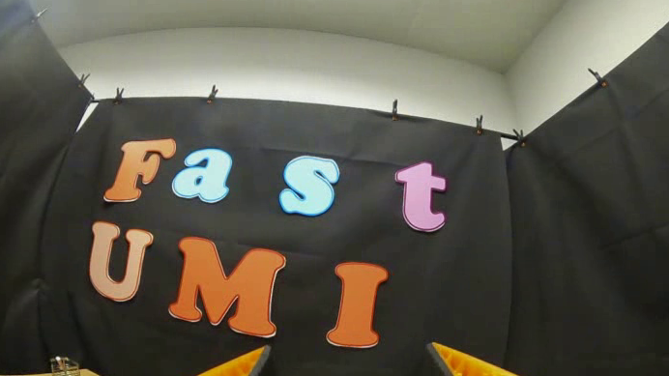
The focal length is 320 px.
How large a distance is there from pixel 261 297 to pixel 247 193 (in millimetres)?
400

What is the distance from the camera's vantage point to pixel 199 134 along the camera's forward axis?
1.215 meters

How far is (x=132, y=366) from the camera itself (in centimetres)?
74.2

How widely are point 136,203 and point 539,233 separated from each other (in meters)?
1.484

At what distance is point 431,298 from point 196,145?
1069 millimetres

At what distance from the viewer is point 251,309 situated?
0.865 m

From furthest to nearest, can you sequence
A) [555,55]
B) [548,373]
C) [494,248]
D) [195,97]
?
[555,55] → [195,97] → [494,248] → [548,373]

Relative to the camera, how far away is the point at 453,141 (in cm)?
122.5

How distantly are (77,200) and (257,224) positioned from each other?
2.503 feet

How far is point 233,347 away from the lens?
841mm

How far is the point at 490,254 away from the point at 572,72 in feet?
6.071

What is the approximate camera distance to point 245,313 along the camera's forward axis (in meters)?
0.858

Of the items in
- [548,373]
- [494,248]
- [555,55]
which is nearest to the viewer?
[548,373]

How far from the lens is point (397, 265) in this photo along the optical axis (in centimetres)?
94.5

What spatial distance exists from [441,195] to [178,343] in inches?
42.00

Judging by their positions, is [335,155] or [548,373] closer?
[548,373]

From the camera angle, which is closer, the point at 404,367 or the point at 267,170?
the point at 404,367

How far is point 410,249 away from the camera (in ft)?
3.187

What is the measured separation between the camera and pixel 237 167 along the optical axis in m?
1.127

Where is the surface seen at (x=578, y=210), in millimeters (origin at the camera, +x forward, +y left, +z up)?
(856, -830, -46)

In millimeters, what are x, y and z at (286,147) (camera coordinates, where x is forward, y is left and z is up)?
(1175, 176, 176)

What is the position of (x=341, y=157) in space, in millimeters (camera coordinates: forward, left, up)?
(1142, -27, 128)

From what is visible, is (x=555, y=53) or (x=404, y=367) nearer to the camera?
(x=404, y=367)
